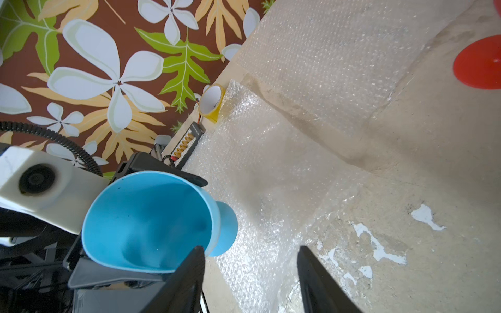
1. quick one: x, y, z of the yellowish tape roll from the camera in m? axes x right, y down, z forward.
[-0.109, -0.129, 0.487]
